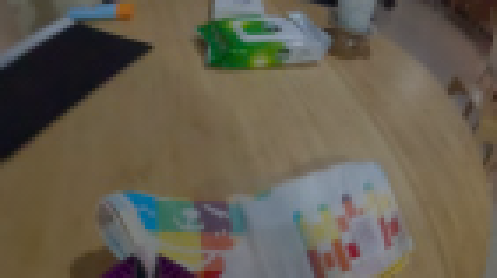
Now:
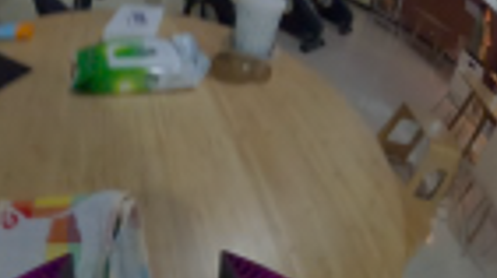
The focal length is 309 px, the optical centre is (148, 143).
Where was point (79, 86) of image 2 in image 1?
[215, 61]
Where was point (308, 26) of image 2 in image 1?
hidden
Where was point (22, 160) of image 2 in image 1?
[184, 136]
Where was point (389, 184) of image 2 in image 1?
[474, 149]
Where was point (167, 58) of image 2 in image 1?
[292, 33]
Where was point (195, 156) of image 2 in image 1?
[343, 126]
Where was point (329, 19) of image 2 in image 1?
out of view
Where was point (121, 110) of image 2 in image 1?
[264, 84]
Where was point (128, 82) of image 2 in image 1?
[262, 57]
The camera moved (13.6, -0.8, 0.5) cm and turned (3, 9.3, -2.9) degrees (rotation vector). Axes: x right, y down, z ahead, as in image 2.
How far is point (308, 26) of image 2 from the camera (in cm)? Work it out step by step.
Same point in image 1: hidden, so can't triangulate
Estimated depth ≈ 266.0 cm
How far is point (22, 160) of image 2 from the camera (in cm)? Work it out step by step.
Same point in image 1: (184, 136)
Lens distortion: too large to triangulate
Estimated depth ≈ 35.4 cm
